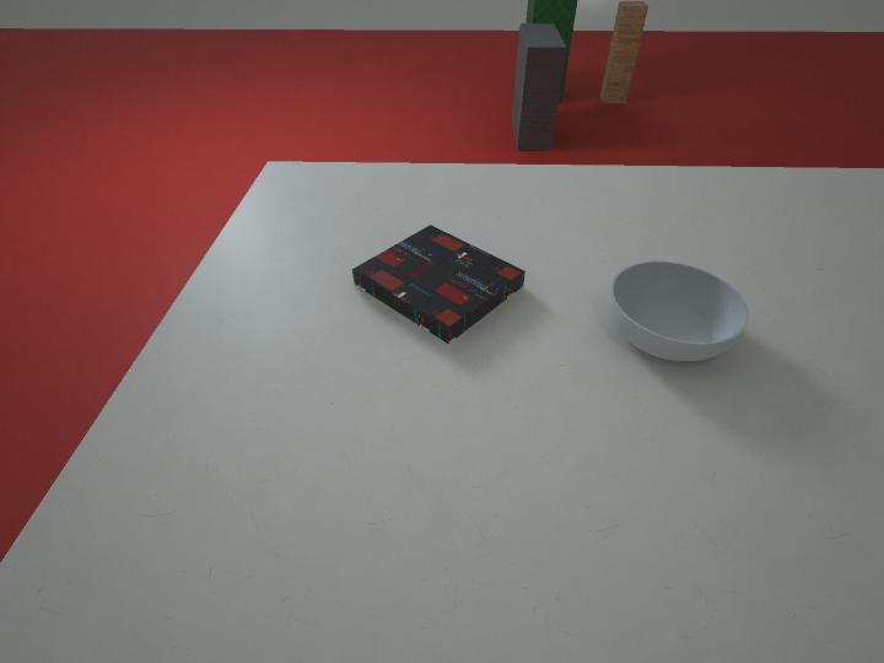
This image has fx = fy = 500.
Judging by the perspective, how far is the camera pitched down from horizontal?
Approximately 43°
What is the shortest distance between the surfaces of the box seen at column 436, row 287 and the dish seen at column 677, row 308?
Approximately 9.0 centimeters
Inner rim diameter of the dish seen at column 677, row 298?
Approximately 11.8 centimeters
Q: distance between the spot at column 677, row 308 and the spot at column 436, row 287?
Approximately 25.0 centimeters
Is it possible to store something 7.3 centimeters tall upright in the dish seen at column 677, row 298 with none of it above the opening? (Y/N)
N
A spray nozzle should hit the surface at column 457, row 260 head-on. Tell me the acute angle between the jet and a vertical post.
Approximately 0°
